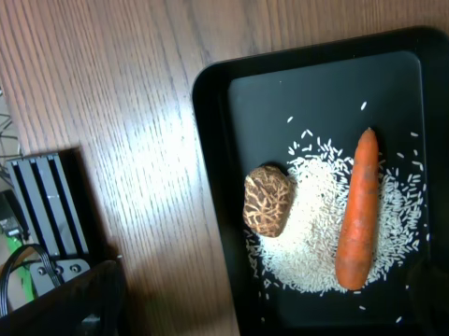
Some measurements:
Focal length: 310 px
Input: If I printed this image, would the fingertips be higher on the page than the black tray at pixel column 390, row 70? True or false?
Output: False.
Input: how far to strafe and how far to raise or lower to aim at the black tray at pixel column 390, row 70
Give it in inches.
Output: 3.8 to the right / 1.5 up
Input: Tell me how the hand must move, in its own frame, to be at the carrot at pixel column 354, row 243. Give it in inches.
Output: 2.9 to the right / 3.7 down / 5.1 forward
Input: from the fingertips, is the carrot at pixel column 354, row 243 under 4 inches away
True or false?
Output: False.
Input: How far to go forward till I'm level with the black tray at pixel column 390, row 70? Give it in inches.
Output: 7.0
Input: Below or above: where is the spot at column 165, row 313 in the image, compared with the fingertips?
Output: Below.
